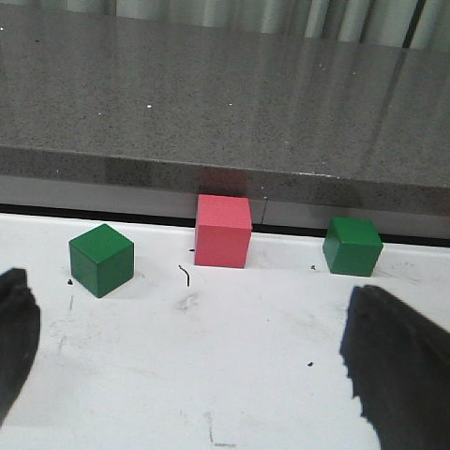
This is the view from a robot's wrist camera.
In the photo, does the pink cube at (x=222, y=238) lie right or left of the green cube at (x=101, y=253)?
right
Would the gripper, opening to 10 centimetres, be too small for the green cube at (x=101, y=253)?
no
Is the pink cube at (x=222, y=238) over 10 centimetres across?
no
